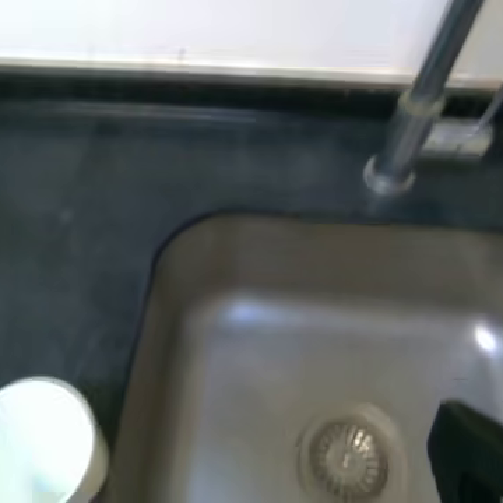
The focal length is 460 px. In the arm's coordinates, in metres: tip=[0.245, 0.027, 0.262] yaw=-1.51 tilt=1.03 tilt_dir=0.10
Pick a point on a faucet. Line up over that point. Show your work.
Faucet: at (421, 133)
Spot straight below the gripper: (227, 491)
Gap right in the image ≈ 0.169 m
Gap up in the image ≈ 0.282 m
Image right, in the arm's axes = (cos(yaw), sin(yaw)) = (cos(-1.51), sin(-1.51)) = (0.061, -0.998)
Image up, in the arm's axes = (-sin(yaw), cos(yaw)) = (0.998, 0.061)
Move = gap right · image right + gap up · image up = 0.169 · (0.061, -0.998) + 0.282 · (0.998, 0.061) = (0.292, -0.151) m
New position = tip + move = (0.245, 0.027) + (0.292, -0.151) = (0.537, -0.124) m
Length of the move = √(0.292² + (-0.151)²) = 0.329 m
Lined up to begin with (within 0.02 m)? 0.329 ≥ 0.02, so no
